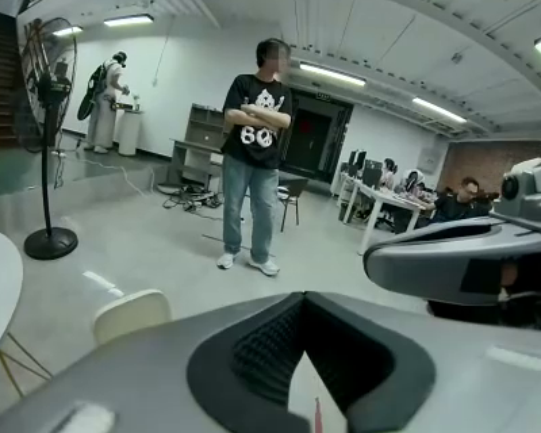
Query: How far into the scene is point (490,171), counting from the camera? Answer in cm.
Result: 277 centimetres.
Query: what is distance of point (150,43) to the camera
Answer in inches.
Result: Close to 105 inches.
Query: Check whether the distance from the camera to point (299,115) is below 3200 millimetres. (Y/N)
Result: N
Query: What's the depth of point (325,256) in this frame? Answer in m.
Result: Roughly 2.05 metres from the viewpoint.
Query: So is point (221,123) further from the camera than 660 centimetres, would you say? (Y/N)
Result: N
